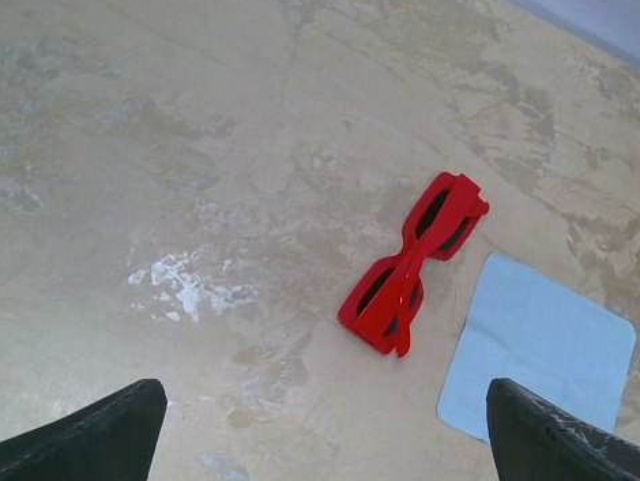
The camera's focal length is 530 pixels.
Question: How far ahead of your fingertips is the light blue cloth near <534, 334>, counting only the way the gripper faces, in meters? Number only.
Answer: 0.164

